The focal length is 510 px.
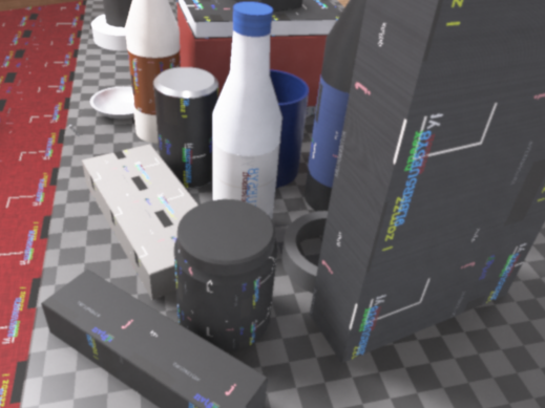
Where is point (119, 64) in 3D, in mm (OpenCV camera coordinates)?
(-248, -226, 823)

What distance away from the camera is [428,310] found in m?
0.429

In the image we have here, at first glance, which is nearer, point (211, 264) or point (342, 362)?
point (211, 264)

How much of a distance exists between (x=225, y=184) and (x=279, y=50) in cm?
24.6

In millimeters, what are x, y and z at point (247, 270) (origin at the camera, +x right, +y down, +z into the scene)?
(-18, 47, 360)

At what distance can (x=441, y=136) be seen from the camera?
294 mm

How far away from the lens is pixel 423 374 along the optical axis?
0.411 m

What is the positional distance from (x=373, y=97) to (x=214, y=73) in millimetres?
365

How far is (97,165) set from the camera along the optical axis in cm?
54.6

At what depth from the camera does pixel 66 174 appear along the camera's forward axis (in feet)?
1.920

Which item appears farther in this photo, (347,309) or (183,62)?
(183,62)

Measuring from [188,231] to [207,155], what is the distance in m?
0.202

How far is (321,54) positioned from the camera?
0.647 meters

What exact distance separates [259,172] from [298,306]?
0.126m

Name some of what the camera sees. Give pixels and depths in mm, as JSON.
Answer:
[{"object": "can", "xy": [186, 123], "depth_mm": 522}, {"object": "bowl", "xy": [114, 103], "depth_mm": 714}, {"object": "box", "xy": [462, 128], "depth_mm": 298}]

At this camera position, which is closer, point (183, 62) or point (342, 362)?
point (342, 362)

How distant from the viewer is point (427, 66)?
255 mm

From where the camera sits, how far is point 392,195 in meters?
0.307
